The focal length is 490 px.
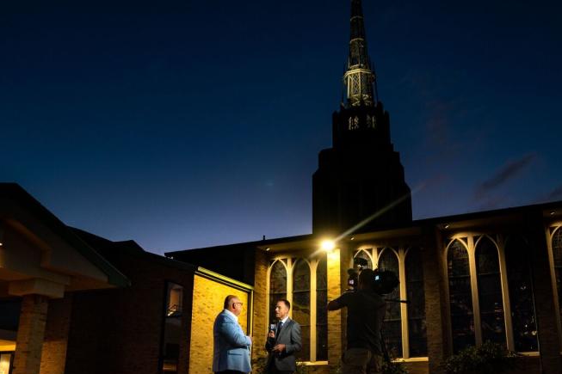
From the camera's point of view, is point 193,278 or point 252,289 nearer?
point 193,278

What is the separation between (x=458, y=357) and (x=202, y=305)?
10207 millimetres

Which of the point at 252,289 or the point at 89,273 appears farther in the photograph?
the point at 252,289

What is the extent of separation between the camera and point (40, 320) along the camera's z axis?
46.0 feet

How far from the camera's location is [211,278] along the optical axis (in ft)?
69.1

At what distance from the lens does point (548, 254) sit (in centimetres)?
1925

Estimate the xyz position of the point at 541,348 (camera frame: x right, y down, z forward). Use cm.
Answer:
(989, 613, 1778)

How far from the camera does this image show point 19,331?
1399 centimetres

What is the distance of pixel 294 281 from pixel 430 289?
690cm

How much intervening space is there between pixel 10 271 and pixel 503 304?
1754cm

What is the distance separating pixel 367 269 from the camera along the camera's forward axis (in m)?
6.53

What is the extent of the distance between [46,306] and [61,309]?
14.9 ft

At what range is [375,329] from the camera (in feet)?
19.5

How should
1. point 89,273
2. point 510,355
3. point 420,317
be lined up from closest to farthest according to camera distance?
point 89,273 < point 510,355 < point 420,317

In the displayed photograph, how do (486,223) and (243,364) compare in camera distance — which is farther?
(486,223)

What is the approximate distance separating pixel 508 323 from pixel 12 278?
17566mm

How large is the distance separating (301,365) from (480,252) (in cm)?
922

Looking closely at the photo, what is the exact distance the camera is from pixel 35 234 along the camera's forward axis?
12999 millimetres

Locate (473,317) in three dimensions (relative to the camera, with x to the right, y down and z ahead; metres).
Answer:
(8.09, 5.49, 19.96)

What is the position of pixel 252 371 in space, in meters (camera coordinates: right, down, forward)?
(-1.27, 8.31, 21.84)

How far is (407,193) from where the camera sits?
63.0m

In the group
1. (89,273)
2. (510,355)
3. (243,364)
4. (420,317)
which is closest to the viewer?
(243,364)

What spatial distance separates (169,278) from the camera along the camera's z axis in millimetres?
19851
